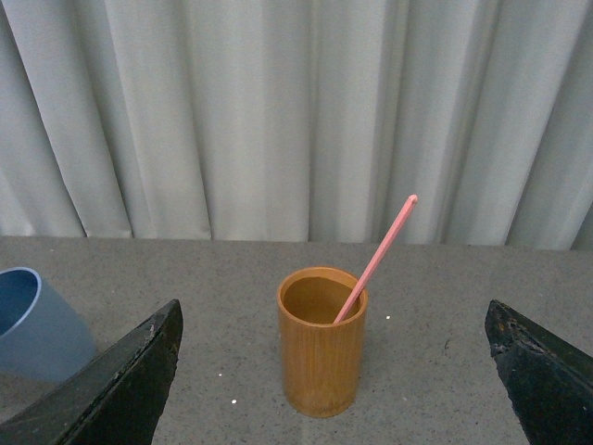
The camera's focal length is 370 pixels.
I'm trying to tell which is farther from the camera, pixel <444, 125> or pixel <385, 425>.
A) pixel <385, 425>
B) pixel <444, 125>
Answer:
B
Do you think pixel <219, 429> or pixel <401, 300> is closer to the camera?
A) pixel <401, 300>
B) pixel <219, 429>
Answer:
B
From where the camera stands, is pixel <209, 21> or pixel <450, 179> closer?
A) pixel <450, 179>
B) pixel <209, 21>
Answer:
B
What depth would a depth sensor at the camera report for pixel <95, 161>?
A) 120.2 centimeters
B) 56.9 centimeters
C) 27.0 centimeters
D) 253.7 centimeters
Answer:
B
